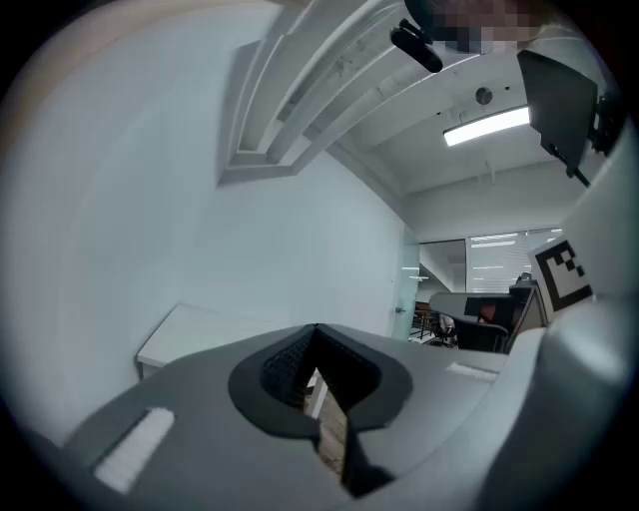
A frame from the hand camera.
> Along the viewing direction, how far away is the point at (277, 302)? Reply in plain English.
Roughly 1.07 meters from the viewpoint.
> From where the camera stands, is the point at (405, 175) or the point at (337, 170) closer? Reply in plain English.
I'd say the point at (337, 170).
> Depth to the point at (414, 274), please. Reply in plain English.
The camera is 2.37 meters from the point at (414, 274).
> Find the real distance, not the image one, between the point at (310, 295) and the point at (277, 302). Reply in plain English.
My estimate is 0.29 meters.
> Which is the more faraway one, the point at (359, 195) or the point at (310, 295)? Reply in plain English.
The point at (359, 195) is further.
